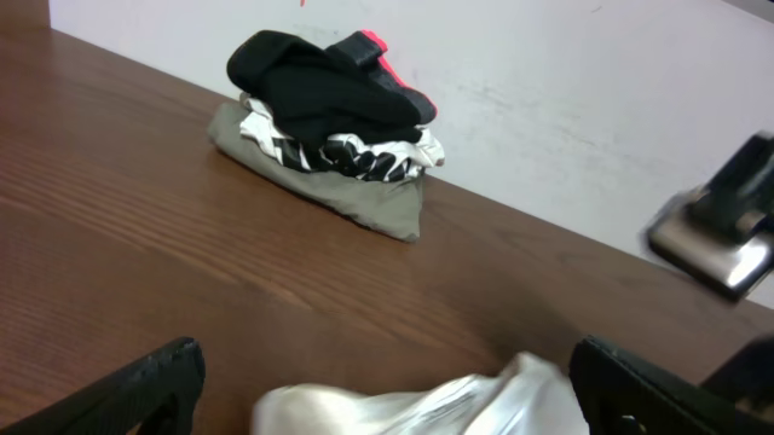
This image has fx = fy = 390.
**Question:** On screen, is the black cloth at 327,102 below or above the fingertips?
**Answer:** The black cloth at 327,102 appears above the fingertips in the camera image.

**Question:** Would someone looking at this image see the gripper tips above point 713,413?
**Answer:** Yes.

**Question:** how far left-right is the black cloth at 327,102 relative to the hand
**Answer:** Just about 0.067 meters left.

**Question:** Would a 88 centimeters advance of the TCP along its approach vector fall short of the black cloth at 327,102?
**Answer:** no

